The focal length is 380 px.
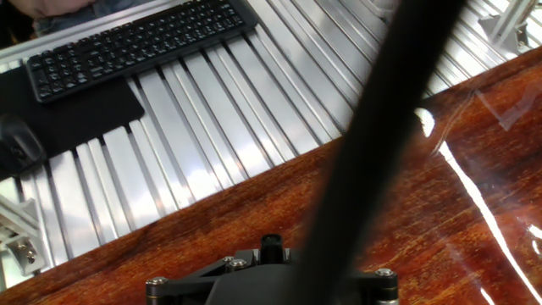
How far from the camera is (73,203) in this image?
516mm

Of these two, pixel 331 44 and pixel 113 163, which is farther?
pixel 331 44

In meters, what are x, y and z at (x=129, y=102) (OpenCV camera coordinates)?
(-0.226, -0.086, 0.600)

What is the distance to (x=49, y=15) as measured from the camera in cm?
110.1

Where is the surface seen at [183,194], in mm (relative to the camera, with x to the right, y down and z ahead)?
(-124, 50, 520)

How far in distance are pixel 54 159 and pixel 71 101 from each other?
0.103m

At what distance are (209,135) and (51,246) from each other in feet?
0.820

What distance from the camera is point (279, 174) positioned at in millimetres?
533

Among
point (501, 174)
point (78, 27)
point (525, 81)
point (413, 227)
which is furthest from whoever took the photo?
point (78, 27)

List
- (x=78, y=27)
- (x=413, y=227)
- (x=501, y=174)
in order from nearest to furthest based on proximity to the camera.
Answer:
(x=413, y=227) → (x=501, y=174) → (x=78, y=27)

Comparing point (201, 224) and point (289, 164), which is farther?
point (289, 164)

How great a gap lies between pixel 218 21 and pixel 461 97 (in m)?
0.424

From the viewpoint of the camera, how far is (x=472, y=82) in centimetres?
61.9

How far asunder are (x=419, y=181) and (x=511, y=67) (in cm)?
29.0

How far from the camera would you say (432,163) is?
0.540 metres

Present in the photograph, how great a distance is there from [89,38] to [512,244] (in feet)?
2.329

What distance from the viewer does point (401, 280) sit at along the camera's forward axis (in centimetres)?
45.7

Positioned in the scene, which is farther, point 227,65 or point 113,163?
point 227,65

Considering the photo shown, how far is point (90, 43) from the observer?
648 mm

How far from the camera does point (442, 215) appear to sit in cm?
50.0

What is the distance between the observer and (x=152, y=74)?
2.083ft

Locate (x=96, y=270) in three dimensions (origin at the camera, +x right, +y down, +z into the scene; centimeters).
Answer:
(-21.5, 13.6, 46.6)

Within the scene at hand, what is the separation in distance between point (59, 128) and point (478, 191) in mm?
606
